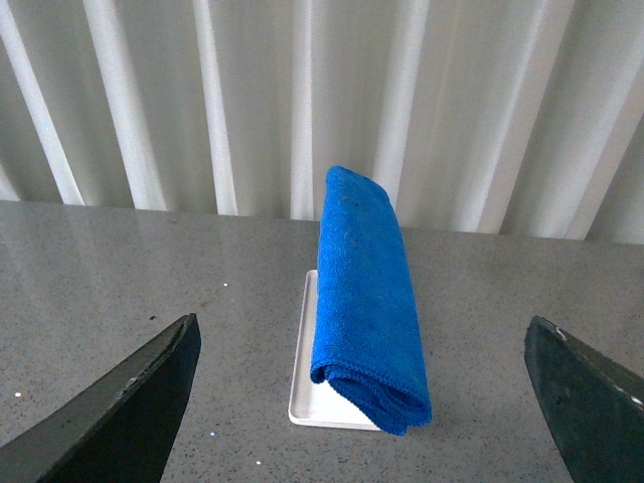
fingertips to the towel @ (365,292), forward component along the gripper's axis only?
A. 0.198 m
B. 0.127 m
C. 0.309 m

A

The tray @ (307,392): lateral and vertical shift needed to align the TCP?
A. left 0.023 m / up 0.266 m
B. right 0.023 m / up 0.266 m
C. left 0.023 m / down 0.266 m
D. right 0.023 m / down 0.266 m

C

Tell me the sideways distance I'd have to cover to line up with the towel.
A. right 0.029 m
B. left 0.029 m

A

Determine if the end effector, advanced 0.09 m along its pointing direction, would still be short of the tray.
A. No
B. Yes

B

